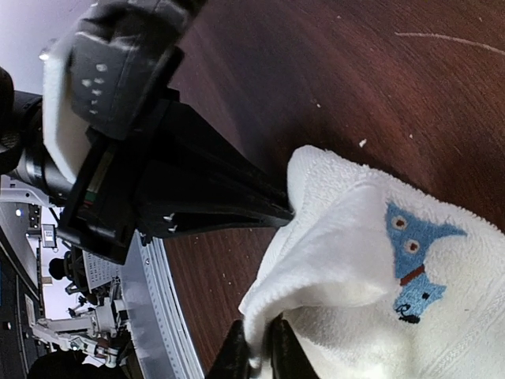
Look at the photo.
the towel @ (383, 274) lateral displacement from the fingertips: right: 2 inches
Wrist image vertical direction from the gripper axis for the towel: up
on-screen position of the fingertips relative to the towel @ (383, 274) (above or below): below
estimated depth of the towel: 3 inches
